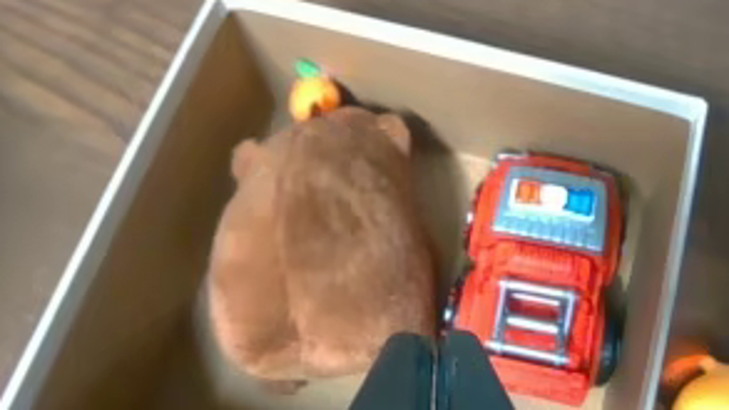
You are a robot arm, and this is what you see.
the red toy truck at (526, 301) overall length: 8.5 centimetres.
the red toy truck at (526, 301) depth value: 28.4 centimetres.
breadth of the red toy truck at (526, 301): 5.3 centimetres.
the brown plush toy at (322, 267) est. width: 7.7 centimetres.
